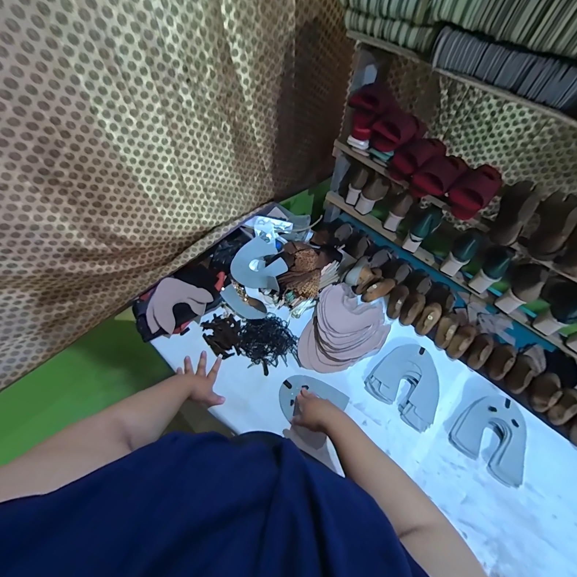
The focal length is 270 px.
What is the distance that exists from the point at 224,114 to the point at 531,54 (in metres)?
0.653

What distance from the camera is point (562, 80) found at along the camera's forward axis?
1.529ft

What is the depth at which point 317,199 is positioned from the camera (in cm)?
139.3

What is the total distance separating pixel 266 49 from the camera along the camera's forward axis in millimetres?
682

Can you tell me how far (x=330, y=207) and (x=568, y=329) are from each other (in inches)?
33.39

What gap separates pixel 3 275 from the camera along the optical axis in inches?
23.10

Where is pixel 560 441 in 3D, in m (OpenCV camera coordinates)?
(0.687, 0.387, 0.680)

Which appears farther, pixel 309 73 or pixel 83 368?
pixel 83 368

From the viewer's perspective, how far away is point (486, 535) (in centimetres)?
57.3

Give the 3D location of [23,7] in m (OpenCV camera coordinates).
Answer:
(-0.387, -0.411, 0.393)

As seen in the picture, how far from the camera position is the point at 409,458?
2.146ft

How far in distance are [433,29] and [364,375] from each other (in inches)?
31.66

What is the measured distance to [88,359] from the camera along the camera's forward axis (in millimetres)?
1002

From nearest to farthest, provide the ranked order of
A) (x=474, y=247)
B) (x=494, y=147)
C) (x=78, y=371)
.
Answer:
(x=474, y=247) < (x=494, y=147) < (x=78, y=371)

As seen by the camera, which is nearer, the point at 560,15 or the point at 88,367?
the point at 560,15

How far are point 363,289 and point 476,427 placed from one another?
0.467 meters

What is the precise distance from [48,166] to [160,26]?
0.344 meters

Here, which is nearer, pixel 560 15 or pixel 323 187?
pixel 560 15

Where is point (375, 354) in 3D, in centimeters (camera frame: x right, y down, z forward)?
(25.4, 19.2, 78.3)

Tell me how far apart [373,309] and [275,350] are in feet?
1.103

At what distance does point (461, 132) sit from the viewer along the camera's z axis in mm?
895

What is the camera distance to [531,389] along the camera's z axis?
0.748 m

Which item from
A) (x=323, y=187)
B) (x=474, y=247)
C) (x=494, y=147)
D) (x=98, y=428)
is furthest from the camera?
(x=323, y=187)
